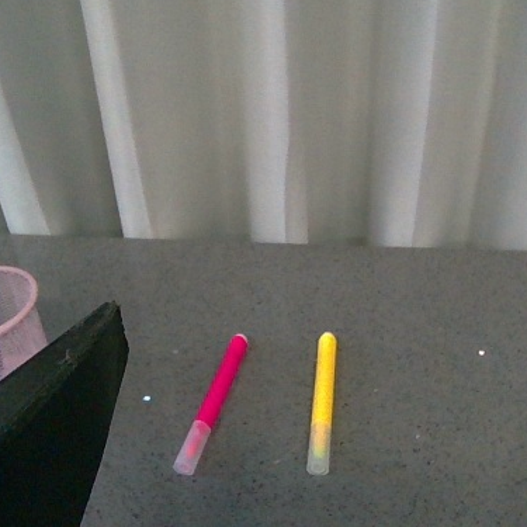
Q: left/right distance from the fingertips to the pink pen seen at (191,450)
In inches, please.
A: It's 3.4 inches left.
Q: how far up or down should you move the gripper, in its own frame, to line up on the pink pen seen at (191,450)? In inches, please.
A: Go 11.4 inches down.
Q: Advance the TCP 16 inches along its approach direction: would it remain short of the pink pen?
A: no
